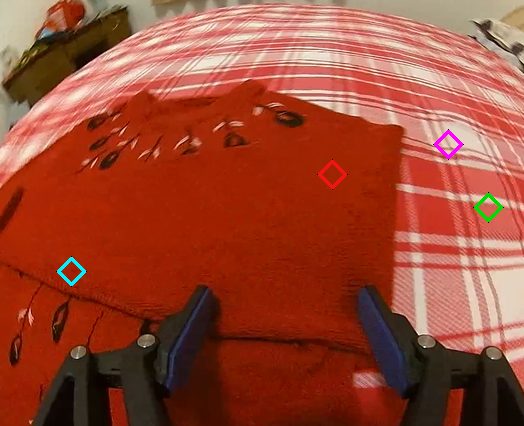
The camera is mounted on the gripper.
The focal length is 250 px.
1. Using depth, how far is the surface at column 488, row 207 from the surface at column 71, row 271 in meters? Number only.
0.313
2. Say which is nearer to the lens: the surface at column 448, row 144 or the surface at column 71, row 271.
surface at column 71, row 271
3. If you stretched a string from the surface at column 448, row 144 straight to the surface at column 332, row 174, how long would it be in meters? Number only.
0.138
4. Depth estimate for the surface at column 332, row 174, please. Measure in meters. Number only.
0.156
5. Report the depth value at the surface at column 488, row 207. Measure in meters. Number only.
0.139
